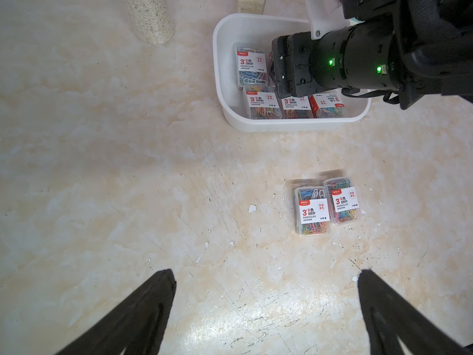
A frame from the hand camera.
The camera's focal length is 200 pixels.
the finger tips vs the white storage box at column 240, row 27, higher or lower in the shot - lower
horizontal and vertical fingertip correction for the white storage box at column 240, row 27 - left 0.031m, then up 0.135m
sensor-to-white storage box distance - 0.303m
